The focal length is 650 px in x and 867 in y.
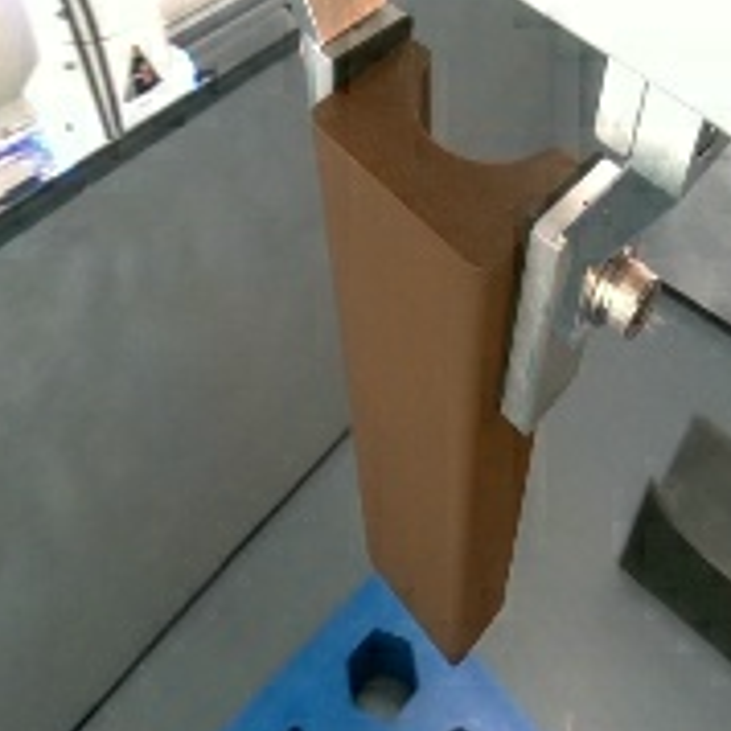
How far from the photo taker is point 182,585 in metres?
0.44

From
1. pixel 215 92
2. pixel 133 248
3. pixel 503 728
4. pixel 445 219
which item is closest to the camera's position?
pixel 445 219

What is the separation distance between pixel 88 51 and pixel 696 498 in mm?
574

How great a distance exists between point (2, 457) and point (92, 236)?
11.7 cm

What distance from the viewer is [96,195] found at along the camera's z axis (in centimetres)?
43.2

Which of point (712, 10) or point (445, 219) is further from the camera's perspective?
point (445, 219)

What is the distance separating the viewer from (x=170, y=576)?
43.8 centimetres

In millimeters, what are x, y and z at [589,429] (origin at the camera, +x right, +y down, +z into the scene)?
(183, 39, 514)

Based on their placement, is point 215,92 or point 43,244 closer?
point 43,244

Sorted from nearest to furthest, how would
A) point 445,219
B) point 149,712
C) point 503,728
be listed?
point 445,219
point 503,728
point 149,712

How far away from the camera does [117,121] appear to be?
0.60 meters

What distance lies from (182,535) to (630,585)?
315mm

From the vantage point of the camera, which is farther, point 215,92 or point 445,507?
point 215,92

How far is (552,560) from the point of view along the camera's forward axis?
1.485 ft

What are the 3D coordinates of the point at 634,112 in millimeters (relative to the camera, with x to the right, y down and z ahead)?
(41, -29, 98)

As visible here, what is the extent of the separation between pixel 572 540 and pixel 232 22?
2.358 ft

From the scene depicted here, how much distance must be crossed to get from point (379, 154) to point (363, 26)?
0.03 metres

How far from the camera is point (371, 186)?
0.12 meters

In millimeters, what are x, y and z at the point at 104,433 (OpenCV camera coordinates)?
(-168, 33, 423)

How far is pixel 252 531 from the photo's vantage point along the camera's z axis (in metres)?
0.48

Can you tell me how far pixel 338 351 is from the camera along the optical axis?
20.32 inches

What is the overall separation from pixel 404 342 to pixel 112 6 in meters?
0.53

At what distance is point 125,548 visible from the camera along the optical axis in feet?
1.39
